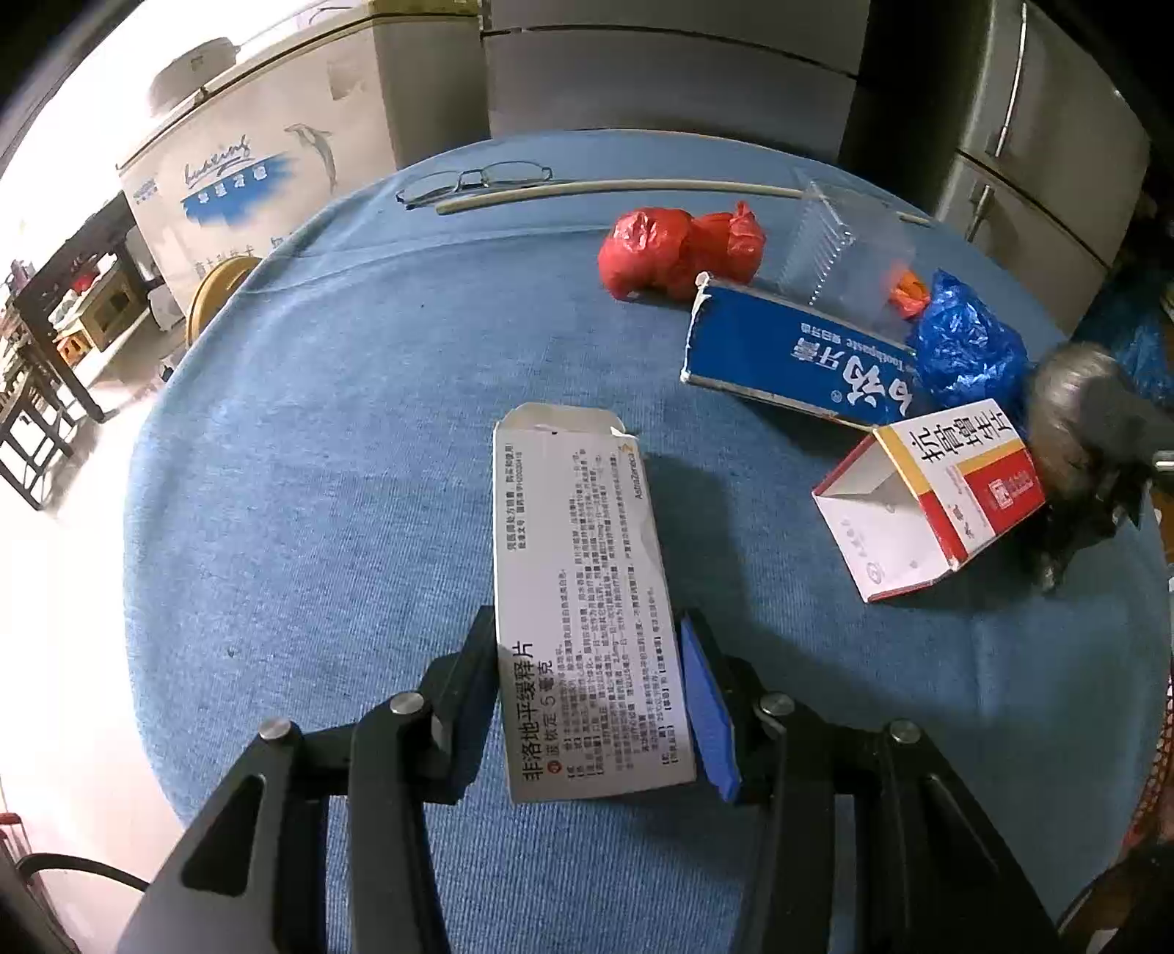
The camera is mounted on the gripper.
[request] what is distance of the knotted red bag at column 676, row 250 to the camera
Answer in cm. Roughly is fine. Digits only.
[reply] 18
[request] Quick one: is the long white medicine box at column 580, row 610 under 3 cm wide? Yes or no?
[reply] no
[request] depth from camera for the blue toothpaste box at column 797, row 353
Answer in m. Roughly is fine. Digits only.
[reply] 0.14
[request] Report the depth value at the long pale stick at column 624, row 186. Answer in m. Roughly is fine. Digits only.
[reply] 0.30
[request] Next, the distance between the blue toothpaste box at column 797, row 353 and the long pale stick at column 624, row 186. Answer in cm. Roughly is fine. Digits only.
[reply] 27
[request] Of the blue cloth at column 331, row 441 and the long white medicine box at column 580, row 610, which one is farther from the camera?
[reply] blue cloth
